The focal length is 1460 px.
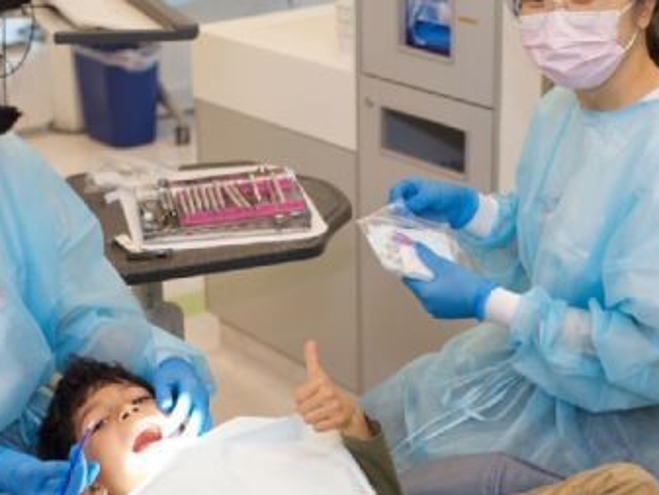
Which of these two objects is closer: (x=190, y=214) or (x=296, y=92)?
(x=190, y=214)

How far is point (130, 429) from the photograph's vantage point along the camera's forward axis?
200 centimetres

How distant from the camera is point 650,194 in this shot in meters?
2.10

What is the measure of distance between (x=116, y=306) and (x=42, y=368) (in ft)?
0.56

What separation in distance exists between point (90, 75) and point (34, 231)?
3483 millimetres

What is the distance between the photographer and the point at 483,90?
3.05 m

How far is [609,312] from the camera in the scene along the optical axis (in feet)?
6.91

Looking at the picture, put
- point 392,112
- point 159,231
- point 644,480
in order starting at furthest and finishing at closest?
point 392,112
point 159,231
point 644,480

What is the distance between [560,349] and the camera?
6.94 feet

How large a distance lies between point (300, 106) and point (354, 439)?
1.64 meters

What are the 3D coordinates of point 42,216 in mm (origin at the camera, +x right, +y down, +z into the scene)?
(-433, -47, 2195)

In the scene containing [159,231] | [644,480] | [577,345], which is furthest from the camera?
[159,231]

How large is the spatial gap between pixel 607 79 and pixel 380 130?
45.6 inches

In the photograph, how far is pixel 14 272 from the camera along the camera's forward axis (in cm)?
217

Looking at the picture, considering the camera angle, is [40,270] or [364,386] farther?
[364,386]

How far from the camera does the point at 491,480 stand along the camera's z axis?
2.00 m

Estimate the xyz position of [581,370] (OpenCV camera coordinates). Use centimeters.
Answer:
(37, 18, 212)

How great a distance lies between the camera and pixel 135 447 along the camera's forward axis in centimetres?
199

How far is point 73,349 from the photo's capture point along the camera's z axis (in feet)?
7.29

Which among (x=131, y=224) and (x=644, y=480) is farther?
(x=131, y=224)

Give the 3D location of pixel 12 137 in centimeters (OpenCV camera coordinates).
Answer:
(-48, -17, 222)

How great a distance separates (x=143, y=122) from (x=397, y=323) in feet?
8.00

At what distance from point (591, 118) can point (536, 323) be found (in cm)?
35
